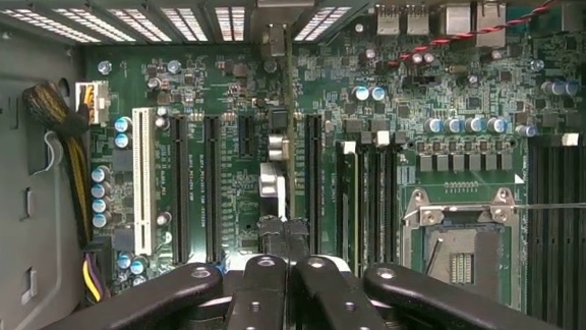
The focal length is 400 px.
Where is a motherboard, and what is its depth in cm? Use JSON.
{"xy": [399, 157], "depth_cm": 25.0}
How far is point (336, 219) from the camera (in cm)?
24.8
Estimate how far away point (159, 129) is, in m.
0.24
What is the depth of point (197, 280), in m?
0.10
